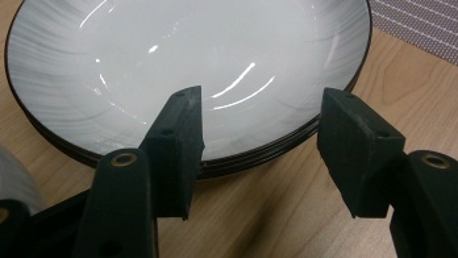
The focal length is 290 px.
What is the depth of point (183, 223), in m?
0.13
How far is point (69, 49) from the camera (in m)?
0.16
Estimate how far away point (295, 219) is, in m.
0.13
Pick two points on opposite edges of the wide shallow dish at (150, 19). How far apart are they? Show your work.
Real span ~ 16.0 cm
Opposite edges: (5, 60), (362, 60)
Span in the image = 362 - 5 = 357 px
